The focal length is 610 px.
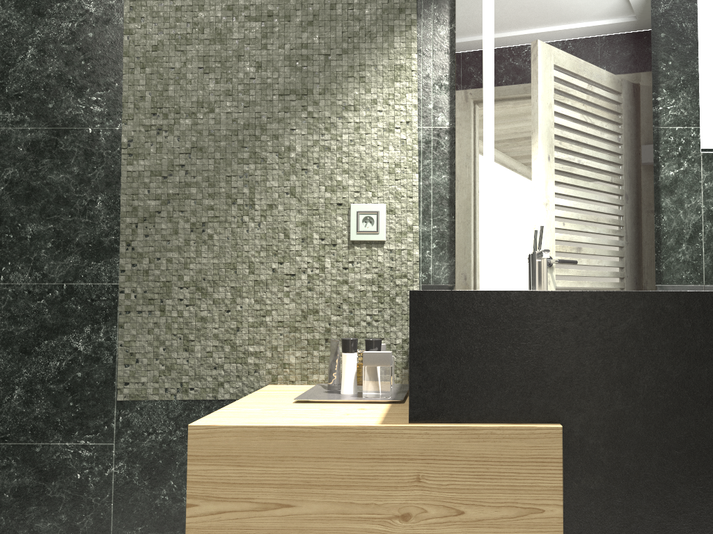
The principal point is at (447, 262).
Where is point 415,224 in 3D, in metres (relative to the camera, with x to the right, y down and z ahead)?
(-0.11, -0.13, 2.12)

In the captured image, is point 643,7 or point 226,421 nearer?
point 226,421

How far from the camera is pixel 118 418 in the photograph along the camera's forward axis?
2.09 meters

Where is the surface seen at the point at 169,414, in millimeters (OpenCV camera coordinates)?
(-956, 524, 2090)

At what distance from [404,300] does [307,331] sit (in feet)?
1.15

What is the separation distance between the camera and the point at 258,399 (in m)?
1.80

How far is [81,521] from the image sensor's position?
2.07 meters

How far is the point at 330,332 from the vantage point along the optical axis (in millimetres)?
2100

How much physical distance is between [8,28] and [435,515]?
2.22 metres

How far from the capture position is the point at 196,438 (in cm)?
145

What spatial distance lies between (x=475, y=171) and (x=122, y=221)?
4.07 feet

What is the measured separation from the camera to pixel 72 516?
6.80ft

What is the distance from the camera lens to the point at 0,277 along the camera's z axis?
6.95 feet

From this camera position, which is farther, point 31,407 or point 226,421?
point 31,407

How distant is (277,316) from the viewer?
2104 millimetres

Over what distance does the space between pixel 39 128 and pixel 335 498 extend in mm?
1714

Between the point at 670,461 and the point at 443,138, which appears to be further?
the point at 443,138

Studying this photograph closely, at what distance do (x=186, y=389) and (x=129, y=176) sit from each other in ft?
2.52

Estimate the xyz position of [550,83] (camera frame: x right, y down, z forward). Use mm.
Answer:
(355, -617, 2098)

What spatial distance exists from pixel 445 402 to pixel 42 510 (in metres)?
1.59

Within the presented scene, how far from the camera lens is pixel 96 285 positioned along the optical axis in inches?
83.2
